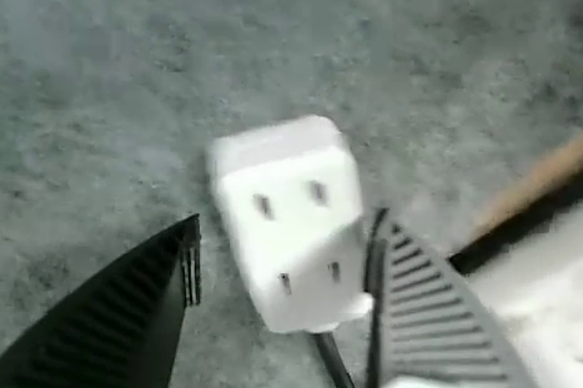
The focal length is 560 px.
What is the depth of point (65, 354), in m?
0.087
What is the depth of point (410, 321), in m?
0.091
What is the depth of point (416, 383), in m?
0.077
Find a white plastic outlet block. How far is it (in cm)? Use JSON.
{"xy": [286, 179], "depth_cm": 11.6}
